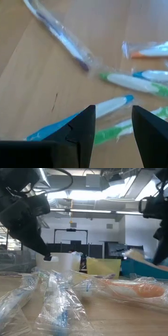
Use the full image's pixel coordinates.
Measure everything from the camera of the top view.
Project the fingertip-to-blue-and-white toothbrush at [107, 107] vector onto the approach axis: how long is it (millimeters)? A rough figure will do. 49 mm
